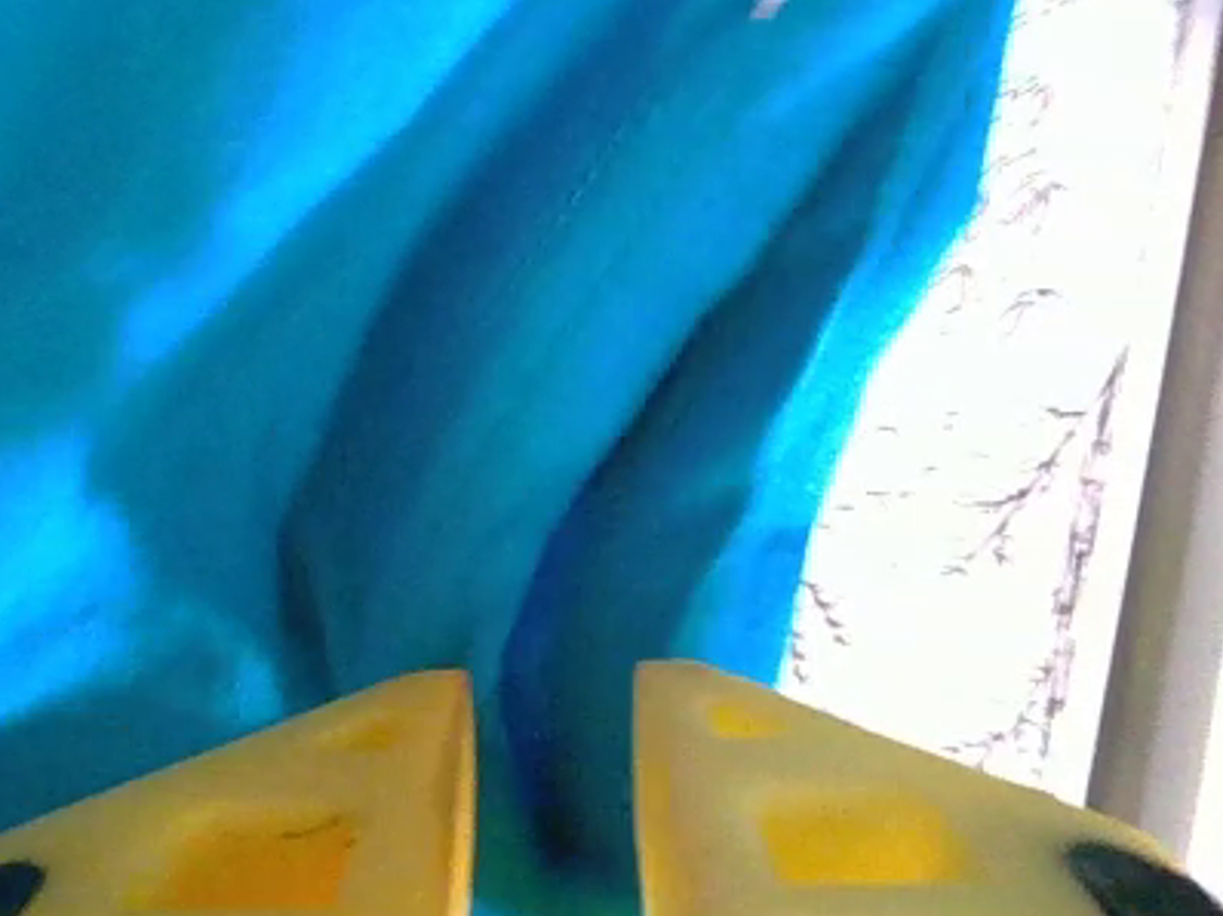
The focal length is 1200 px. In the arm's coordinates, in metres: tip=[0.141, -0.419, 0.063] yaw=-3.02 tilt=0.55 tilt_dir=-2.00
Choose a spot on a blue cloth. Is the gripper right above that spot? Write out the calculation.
Blue cloth: at (265, 96)
Spot straight below the gripper: (495, 664)
Error right in the picture ≈ -0.021 m
Error up in the picture ≈ 0.051 m
Picture right, in the arm's axes = (cos(yaw), sin(yaw)) = (cos(-3.02), sin(-3.02)) = (-0.993, -0.121)
Picture up, in the arm's axes = (-sin(yaw), cos(yaw)) = (0.121, -0.993)
Move = error right * picture right + error up * picture up = -0.021 * (-0.993, -0.121) + 0.051 * (0.121, -0.993) = (0.027, -0.048) m
New position = tip + move = (0.141, -0.419) + (0.027, -0.048) = (0.168, -0.467) m
Length of the move = sqrt(0.027^2 + (-0.048)^2) = 0.055 m
Lined up (within 0.02 m)? 0.055 >= 0.02, so no
